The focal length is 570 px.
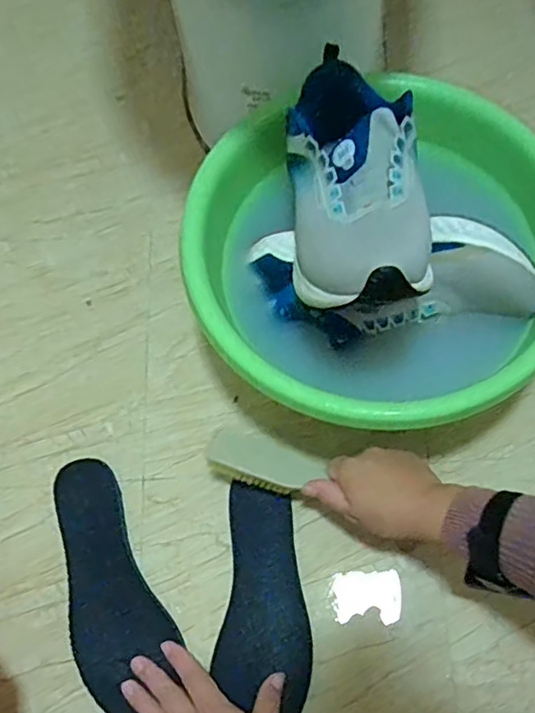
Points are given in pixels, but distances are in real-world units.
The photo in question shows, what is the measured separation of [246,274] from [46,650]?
1.335 ft

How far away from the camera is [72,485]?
59.8cm

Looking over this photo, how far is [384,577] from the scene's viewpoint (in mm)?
519

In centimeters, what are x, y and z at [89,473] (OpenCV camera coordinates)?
(-17.8, 12.5, 60.5)

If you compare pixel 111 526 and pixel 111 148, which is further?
pixel 111 148

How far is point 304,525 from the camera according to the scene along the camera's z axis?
55.3cm

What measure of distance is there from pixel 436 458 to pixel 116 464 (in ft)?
1.10

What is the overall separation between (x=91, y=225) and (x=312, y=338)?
0.33 metres

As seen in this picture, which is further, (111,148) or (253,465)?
(111,148)

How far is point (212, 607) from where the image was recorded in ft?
1.73

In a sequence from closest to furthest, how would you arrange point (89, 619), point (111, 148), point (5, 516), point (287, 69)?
point (89, 619), point (5, 516), point (287, 69), point (111, 148)

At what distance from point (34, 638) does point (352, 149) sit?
1.753ft

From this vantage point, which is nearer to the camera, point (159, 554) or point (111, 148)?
point (159, 554)

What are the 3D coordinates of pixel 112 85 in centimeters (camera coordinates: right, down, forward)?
(-18.3, -32.5, 84.4)

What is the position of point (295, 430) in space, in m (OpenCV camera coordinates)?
(0.032, 0.082, 0.609)

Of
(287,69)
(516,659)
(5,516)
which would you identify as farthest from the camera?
(287,69)

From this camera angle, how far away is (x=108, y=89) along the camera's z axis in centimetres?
84.3

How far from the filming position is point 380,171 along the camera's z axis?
519 millimetres

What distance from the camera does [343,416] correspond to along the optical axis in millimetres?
481

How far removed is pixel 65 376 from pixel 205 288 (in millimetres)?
223

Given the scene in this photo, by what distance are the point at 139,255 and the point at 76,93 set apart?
0.856 ft

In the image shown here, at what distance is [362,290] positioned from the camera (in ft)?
1.38

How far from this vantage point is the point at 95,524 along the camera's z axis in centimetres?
57.7
